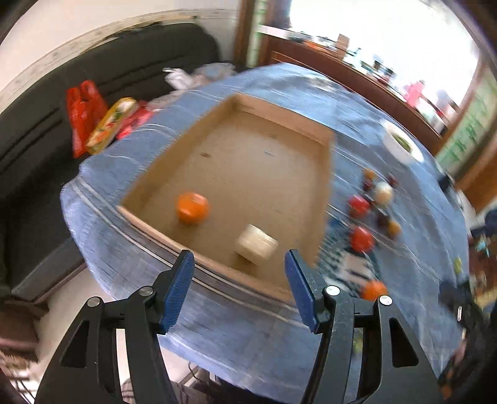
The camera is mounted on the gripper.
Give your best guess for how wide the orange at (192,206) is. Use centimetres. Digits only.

3.5

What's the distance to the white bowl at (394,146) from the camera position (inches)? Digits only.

13.4

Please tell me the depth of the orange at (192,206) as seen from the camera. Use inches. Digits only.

7.5

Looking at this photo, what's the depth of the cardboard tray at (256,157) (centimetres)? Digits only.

27.9

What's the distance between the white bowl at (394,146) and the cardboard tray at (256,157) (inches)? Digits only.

14.6

